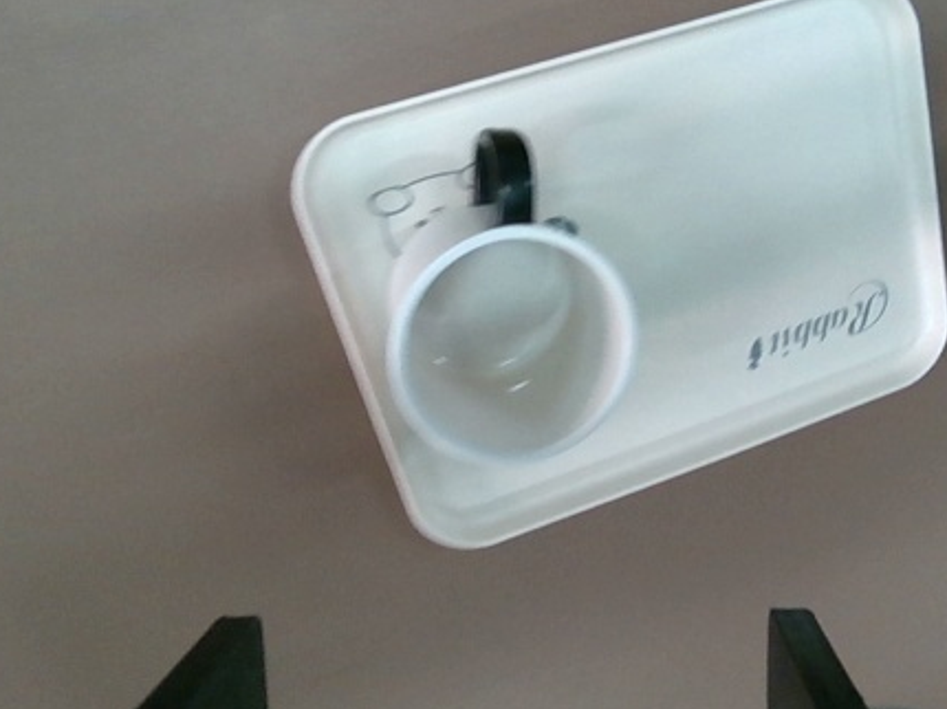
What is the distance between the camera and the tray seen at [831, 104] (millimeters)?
~427 millimeters

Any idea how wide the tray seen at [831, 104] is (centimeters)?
~22.5 centimeters

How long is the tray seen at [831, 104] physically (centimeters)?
~31.6 centimeters

